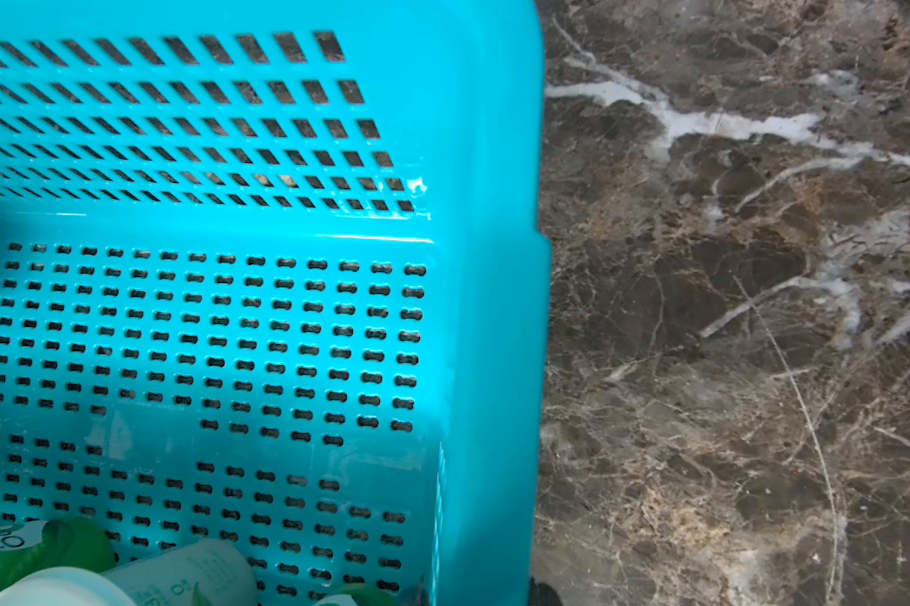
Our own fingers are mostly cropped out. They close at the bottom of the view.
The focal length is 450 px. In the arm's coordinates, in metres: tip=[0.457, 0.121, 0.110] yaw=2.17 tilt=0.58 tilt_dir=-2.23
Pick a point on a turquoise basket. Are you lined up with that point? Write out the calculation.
Turquoise basket: pixel (190, 155)
Where the gripper would land: (473, 601)
Error right in the picture ≈ -0.111 m
Error up in the picture ≈ 0.118 m
Picture right, in the arm's axes = (cos(yaw), sin(yaw)) = (cos(2.17), sin(2.17)) = (-0.564, 0.826)
Picture up, in the arm's axes = (-sin(yaw), cos(yaw)) = (-0.826, -0.564)
Move = error right × picture right + error up × picture up = -0.111 × (-0.564, 0.826) + 0.118 × (-0.826, -0.564) = (-0.035, -0.158) m
Target = tip + move = (0.457, 0.121) + (-0.035, -0.158) = (0.422, -0.037) m
Length of the move = √((-0.035)² + (-0.158)²) = 0.162 m
Lined up (within 0.02 m)? 0.162 ≥ 0.02, so no
